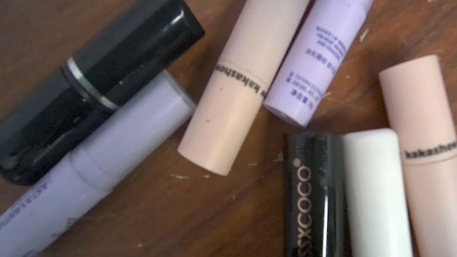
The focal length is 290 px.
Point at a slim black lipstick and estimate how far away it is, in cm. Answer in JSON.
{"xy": [313, 224], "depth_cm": 9.2}
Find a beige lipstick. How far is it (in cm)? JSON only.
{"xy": [411, 81], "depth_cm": 9.6}
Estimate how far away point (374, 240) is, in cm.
9.4
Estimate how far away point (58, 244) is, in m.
0.11
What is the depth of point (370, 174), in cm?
9.4
